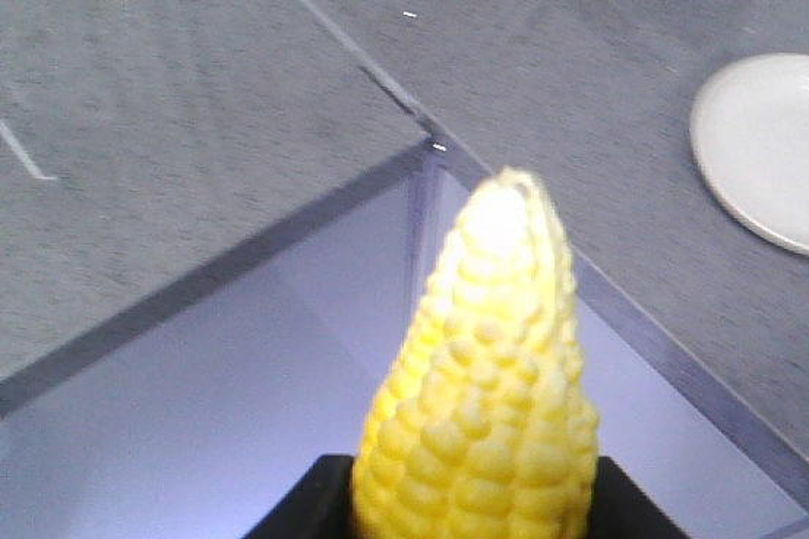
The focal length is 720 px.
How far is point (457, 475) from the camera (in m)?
0.097
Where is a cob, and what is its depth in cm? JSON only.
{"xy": [473, 476], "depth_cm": 9.7}
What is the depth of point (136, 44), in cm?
60.3
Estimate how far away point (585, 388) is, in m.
0.609
